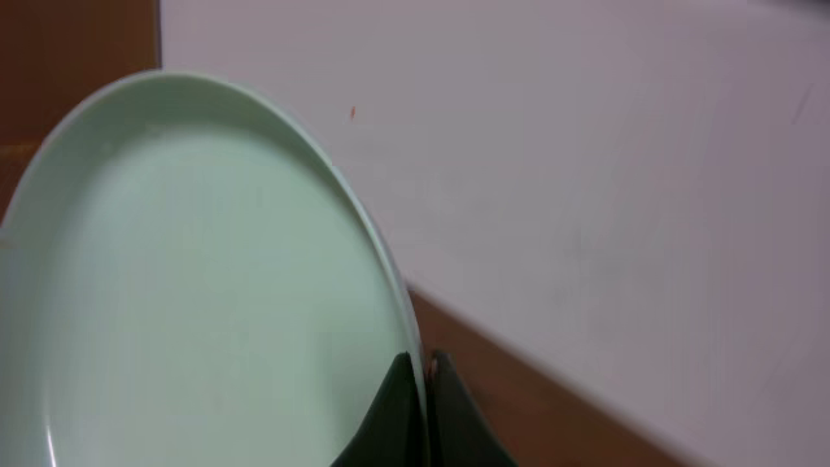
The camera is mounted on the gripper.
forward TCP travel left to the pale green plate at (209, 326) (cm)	5
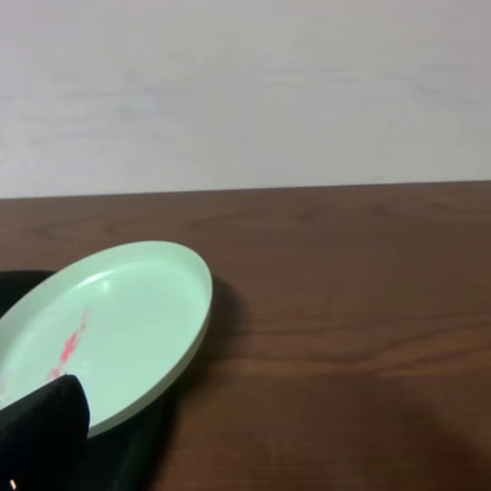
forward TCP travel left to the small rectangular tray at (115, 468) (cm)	11
